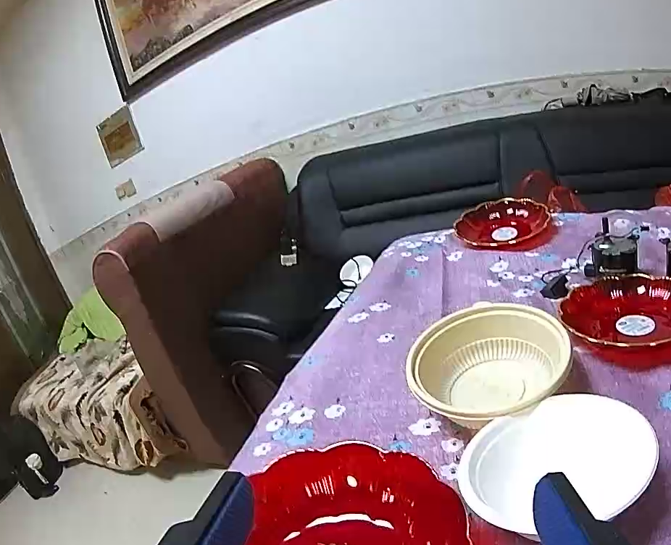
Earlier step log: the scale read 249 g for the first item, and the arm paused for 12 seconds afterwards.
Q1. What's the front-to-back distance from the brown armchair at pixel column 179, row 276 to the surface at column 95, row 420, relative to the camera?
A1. ~9.4 inches

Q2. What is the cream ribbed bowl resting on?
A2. The cream ribbed bowl is on the table with the purple floral cloth.

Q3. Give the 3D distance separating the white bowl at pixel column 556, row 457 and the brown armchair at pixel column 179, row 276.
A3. ~51.4 inches

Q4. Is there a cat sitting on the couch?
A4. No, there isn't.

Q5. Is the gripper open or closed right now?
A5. It is open.

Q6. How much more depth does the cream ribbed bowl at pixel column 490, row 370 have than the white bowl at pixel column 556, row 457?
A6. ~5.3 inches

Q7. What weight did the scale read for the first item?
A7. The scale read 249 g for the first item.

